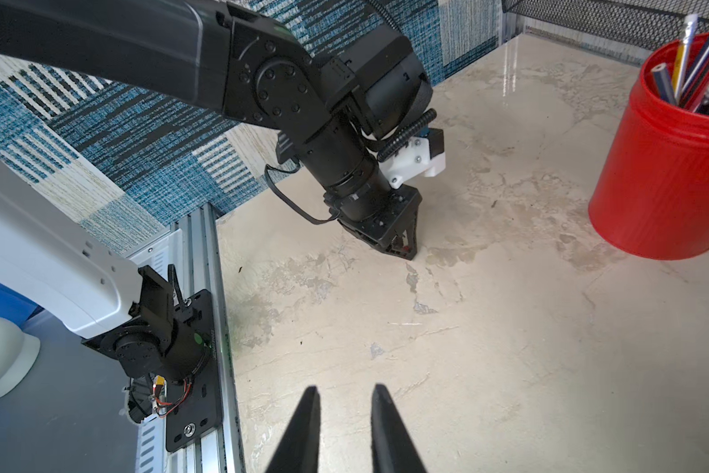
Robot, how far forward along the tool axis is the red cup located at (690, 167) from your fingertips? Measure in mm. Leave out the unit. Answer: 164
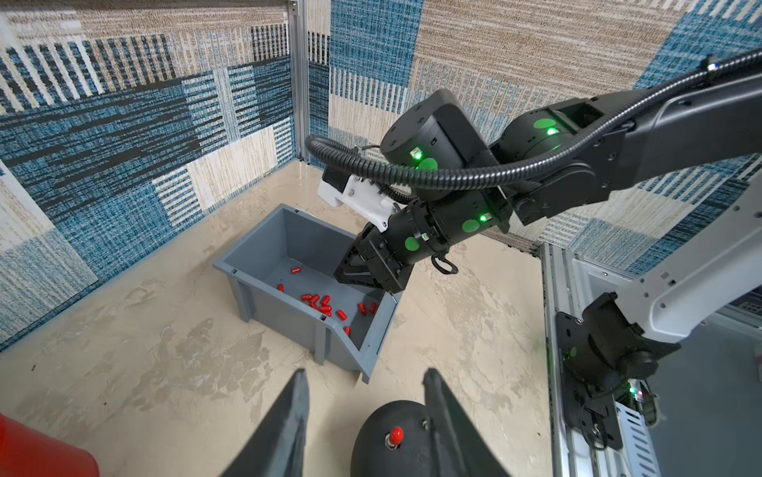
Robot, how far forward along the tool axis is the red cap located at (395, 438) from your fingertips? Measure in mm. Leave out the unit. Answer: 74
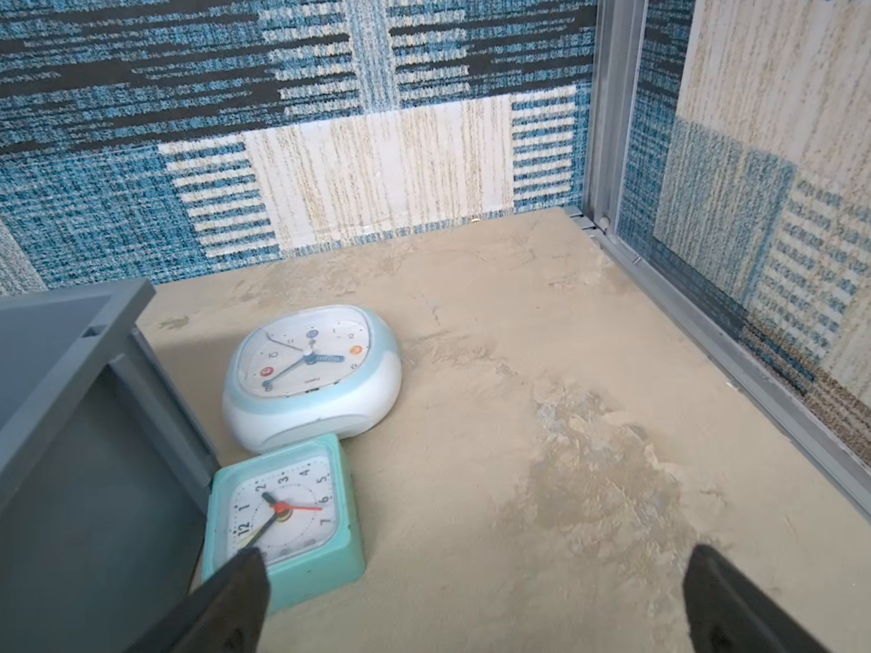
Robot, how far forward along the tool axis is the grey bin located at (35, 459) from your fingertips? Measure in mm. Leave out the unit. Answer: 40
